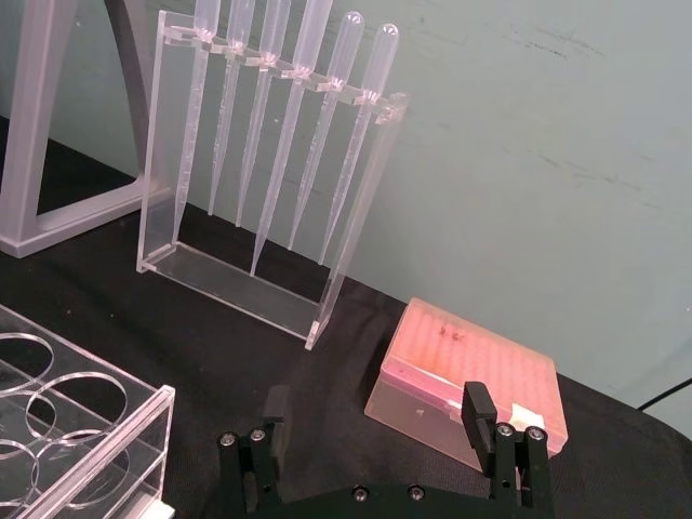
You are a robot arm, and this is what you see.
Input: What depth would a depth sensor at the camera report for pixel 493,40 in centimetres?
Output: 56.0 cm
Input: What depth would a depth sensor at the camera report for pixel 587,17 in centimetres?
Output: 51.9 cm
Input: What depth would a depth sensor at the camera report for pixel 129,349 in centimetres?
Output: 27.0 cm
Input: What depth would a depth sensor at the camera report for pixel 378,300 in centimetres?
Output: 41.2 cm
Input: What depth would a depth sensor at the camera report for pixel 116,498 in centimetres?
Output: 16.3 cm
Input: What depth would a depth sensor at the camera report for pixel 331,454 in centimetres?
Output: 25.2 cm
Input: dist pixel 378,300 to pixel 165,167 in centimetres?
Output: 22.0 cm
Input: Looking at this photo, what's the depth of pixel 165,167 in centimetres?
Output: 31.0 cm
